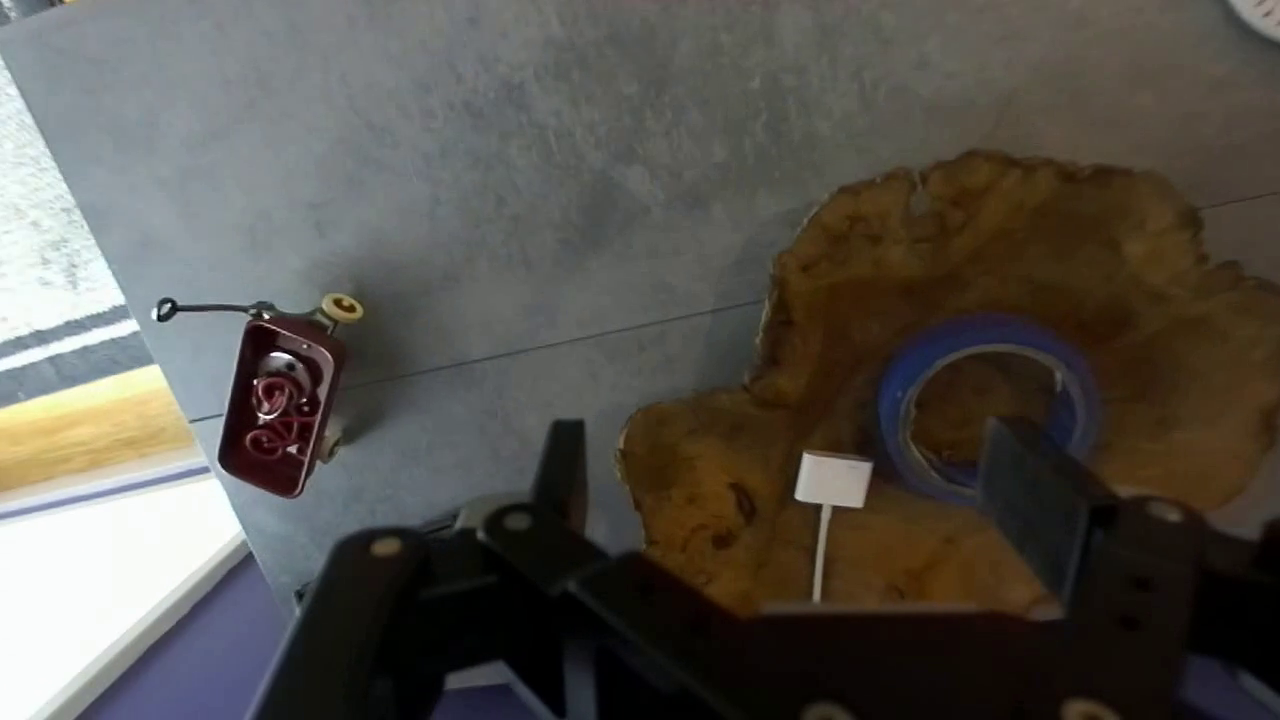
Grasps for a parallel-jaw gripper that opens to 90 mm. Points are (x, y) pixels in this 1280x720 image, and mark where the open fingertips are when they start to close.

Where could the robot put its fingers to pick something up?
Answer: [[251, 314], [370, 410]]

